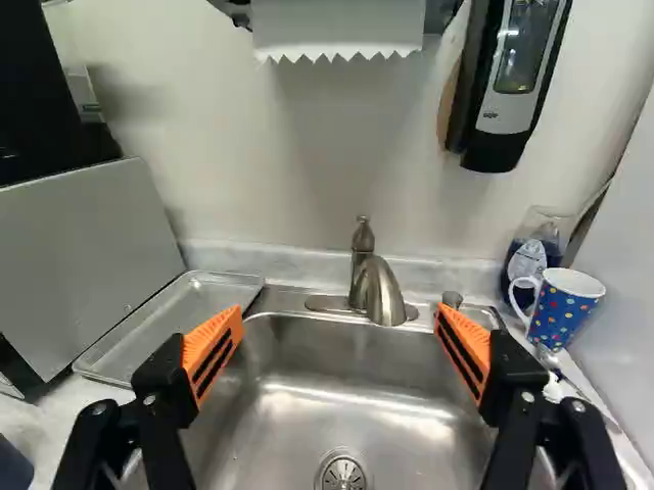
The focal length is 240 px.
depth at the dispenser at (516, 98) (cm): 34.8
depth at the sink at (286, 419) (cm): 54.8
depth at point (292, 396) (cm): 58.3
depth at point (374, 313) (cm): 30.9
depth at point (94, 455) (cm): 8.1
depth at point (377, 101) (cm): 46.0
